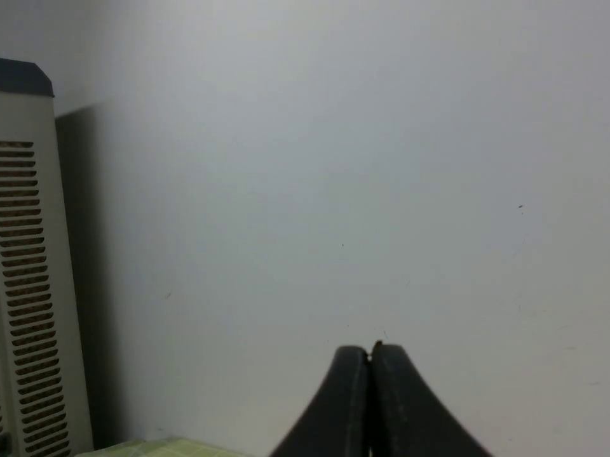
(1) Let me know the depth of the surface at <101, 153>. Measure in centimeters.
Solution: The camera sees the surface at <101, 153> at a depth of 110.6 cm.
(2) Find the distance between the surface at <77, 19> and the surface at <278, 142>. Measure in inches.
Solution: The Euclidean distance from the surface at <77, 19> to the surface at <278, 142> measures 20.8 in.
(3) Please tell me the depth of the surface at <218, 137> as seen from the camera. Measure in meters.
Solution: The estimated depth of the surface at <218, 137> from the camera is 0.906 m.
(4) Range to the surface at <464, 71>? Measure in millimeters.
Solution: The surface at <464, 71> has a depth from the camera of 642 mm.
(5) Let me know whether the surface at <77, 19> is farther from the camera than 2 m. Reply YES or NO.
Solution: NO.
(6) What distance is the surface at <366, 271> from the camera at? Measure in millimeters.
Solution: The surface at <366, 271> appears at a camera distance of 767 mm.
